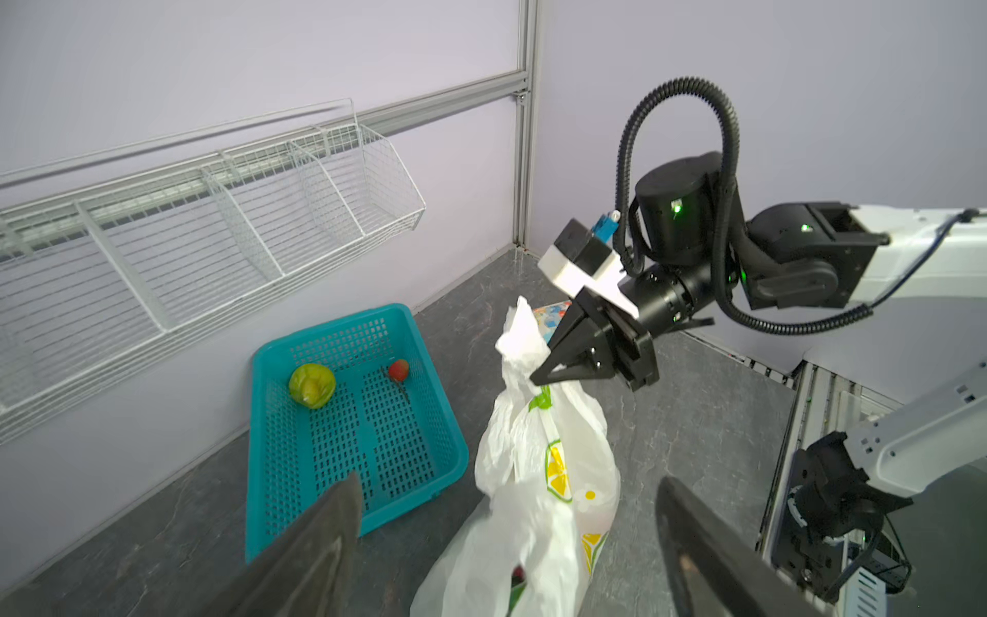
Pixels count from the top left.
Would a ruler show the green fruit as wider than 6 cm? (yes/no)
Yes
How far is the green fruit near (312, 385) from the strawberry near (398, 369)? Tell me briefly.
Roughly 14.4 cm.
In this image, which is closer: the bag or the green fruit? Tell me briefly.
Pretty sure it's the bag.
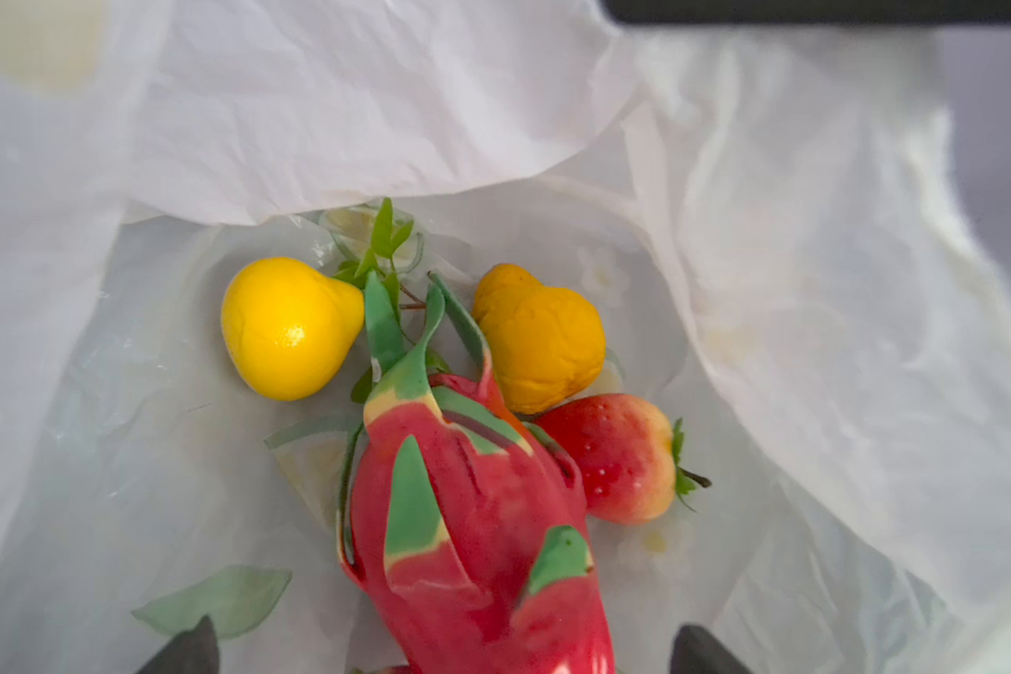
Would a ruler show the smooth yellow lemon as wider than 3.1 cm? (yes/no)
Yes
How far is the smooth yellow lemon near (287, 327) from the glossy pink-red dragon fruit near (473, 550)? Tell me briefly.
Roughly 11.7 cm.
In this image, which is closer: the glossy pink-red dragon fruit or the smooth yellow lemon? Tell me briefly.
Pretty sure it's the glossy pink-red dragon fruit.
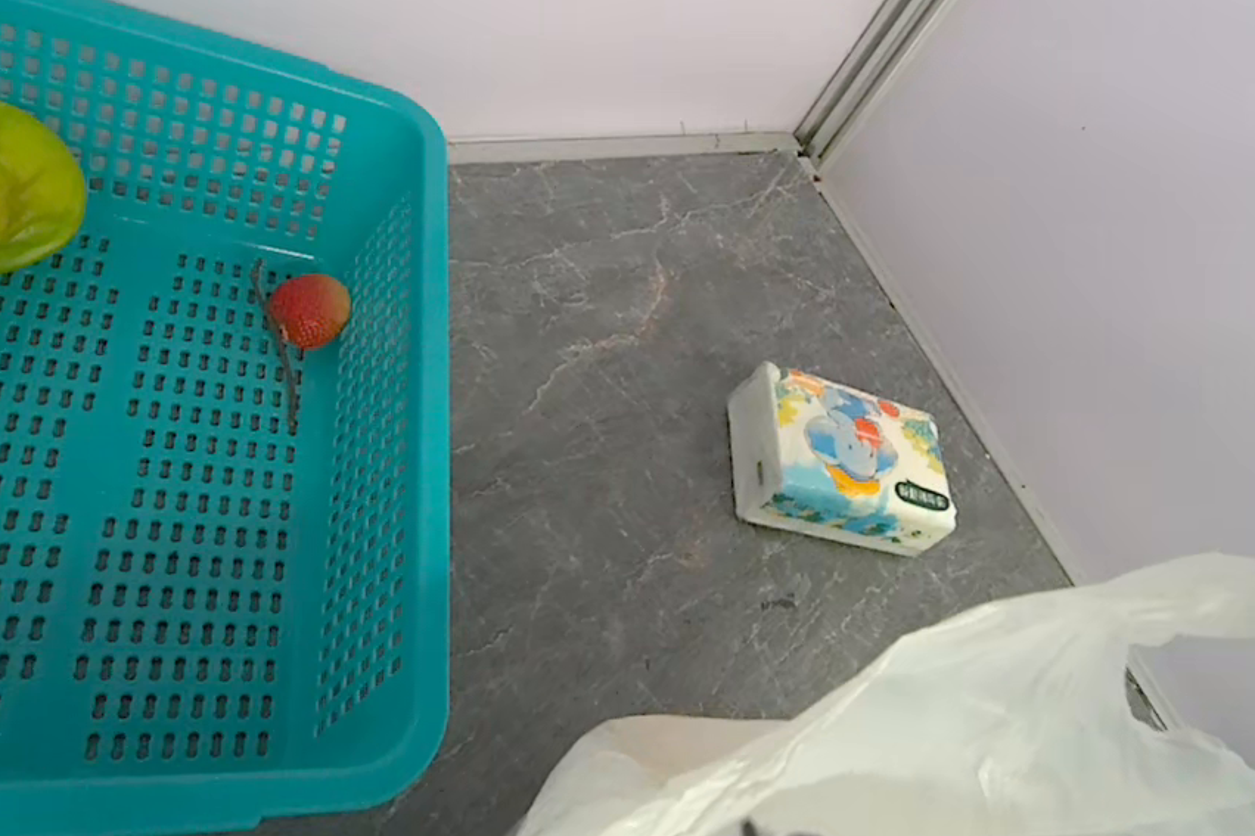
Would a ruler show the cartoon packet as wider than 7 cm? (yes/no)
Yes
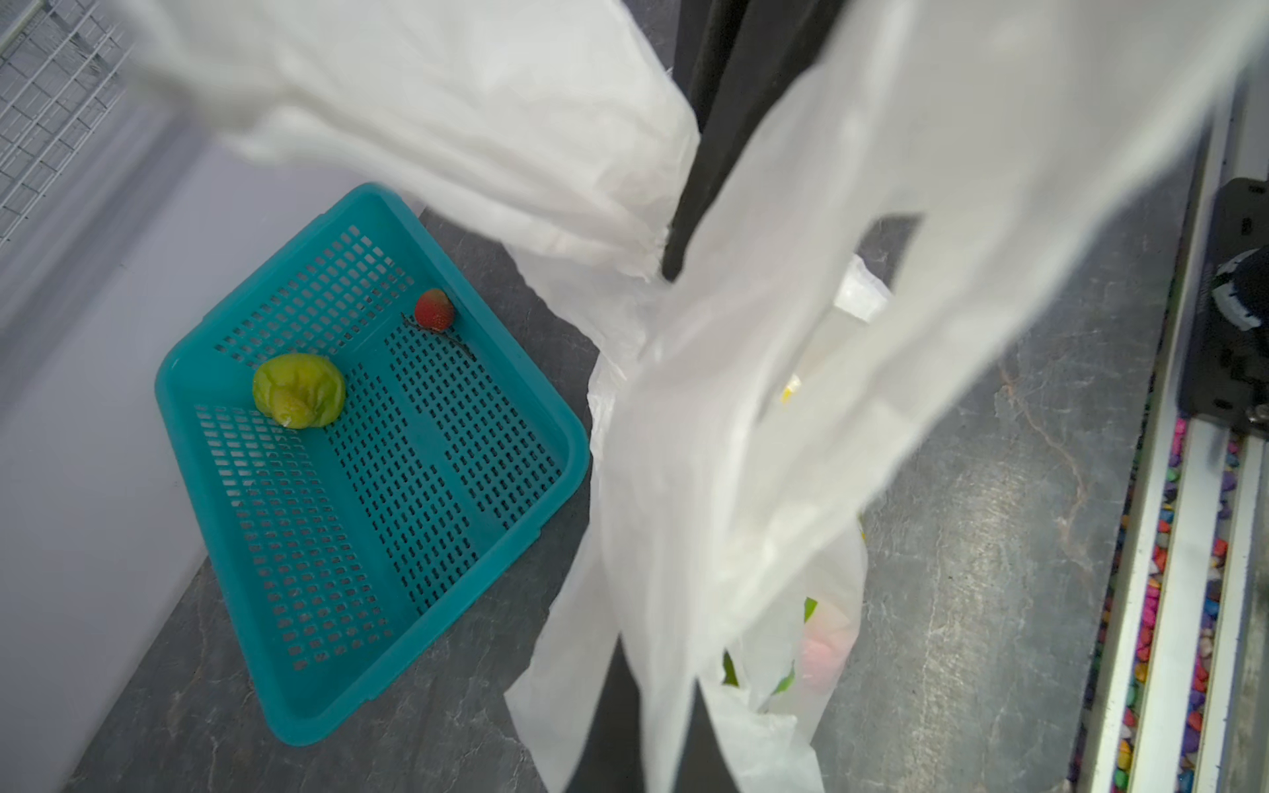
Would a ruler show the basket as wider than 18 cm? (yes/no)
Yes
